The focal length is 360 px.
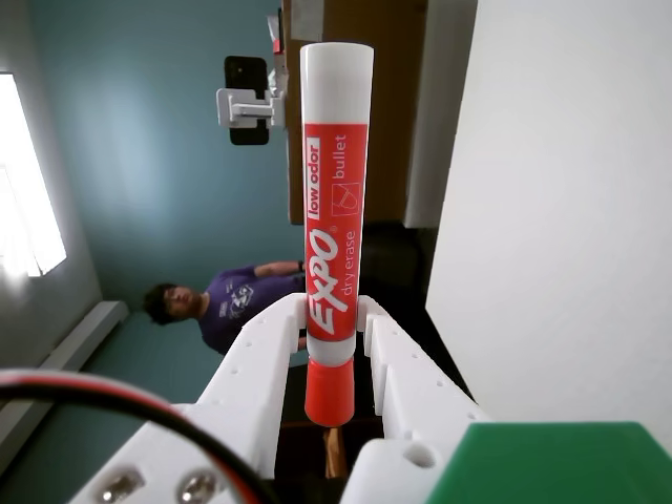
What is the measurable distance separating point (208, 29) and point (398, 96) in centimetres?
291.7

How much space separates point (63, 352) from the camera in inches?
128.54

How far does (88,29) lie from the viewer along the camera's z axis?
2865 millimetres

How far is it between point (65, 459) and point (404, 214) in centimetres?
325.0

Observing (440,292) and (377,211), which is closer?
(440,292)

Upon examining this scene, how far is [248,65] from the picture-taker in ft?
2.428

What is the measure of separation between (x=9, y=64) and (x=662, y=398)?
385.1 centimetres

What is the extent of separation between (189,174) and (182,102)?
622 mm

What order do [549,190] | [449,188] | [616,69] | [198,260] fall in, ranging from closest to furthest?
[616,69] → [549,190] → [449,188] → [198,260]

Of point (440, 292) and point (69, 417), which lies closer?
point (440, 292)

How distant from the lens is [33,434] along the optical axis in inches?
109.86

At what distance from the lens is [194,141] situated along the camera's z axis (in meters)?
3.274

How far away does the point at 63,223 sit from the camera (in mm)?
3340

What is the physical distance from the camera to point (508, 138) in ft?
1.127

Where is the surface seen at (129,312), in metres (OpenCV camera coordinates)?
(-2.261, 0.615, 4.044)

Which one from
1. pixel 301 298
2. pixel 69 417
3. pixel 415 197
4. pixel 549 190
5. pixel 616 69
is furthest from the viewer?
pixel 69 417

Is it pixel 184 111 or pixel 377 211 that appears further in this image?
pixel 184 111

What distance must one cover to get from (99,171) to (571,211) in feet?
12.895

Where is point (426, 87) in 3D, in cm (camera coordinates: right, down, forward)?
(17.5, -32.0, 69.0)

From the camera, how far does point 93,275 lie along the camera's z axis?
379.4cm

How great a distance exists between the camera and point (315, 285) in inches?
5.45

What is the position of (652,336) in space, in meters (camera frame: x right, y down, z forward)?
(0.183, 0.046, 0.207)

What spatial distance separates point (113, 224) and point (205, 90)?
5.217 ft
